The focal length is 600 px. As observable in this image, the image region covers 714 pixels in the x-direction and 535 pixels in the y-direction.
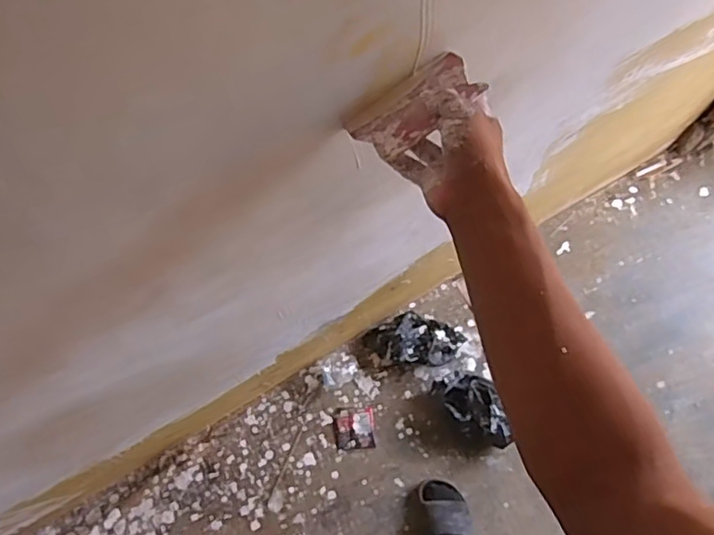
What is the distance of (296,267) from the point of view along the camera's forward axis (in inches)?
34.09

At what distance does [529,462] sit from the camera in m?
0.423

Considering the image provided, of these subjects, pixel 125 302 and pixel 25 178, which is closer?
pixel 25 178

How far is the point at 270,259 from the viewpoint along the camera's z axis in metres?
0.804

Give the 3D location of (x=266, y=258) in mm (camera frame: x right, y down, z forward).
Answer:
(-121, -12, 794)

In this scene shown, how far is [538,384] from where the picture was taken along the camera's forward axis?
0.413 m

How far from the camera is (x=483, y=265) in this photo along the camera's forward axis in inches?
17.93

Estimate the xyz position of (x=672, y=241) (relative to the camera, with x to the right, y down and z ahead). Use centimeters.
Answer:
(81.1, -6.7, 153.1)

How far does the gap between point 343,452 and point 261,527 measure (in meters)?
0.230

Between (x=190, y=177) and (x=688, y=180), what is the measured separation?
1.467 m

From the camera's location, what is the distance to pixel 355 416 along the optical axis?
1346 millimetres

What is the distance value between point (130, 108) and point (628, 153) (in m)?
1.336

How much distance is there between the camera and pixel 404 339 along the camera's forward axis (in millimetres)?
1355

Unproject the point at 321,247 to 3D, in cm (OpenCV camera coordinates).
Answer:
(-5.1, -2.8, 85.2)

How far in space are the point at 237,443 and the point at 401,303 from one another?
48.9 cm

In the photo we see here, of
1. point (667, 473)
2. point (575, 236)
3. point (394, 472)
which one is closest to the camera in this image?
point (667, 473)

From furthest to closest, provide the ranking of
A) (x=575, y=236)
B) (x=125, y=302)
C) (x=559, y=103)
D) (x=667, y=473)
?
(x=575, y=236) → (x=559, y=103) → (x=125, y=302) → (x=667, y=473)

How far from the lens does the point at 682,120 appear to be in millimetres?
1446

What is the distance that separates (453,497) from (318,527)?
294 millimetres

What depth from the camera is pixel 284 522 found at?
1272 millimetres

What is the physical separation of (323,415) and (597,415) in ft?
3.323

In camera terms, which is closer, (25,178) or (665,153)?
(25,178)

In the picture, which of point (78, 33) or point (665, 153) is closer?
point (78, 33)
